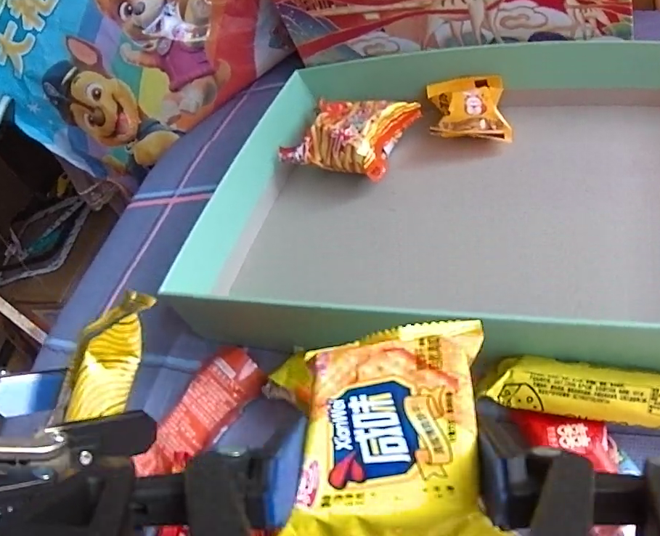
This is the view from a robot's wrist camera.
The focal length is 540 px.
less depth (the spot at (303, 286) vs the spot at (295, 137)) - the spot at (303, 286)
the spot at (357, 436) to the spot at (22, 232) straight line - 46.3 inches
est. distance the spot at (303, 286) to the spot at (295, 137) - 6.1 inches
the spot at (357, 436) depth (from camera) - 4.9 inches
camera range to the spot at (186, 102) - 22.7 inches
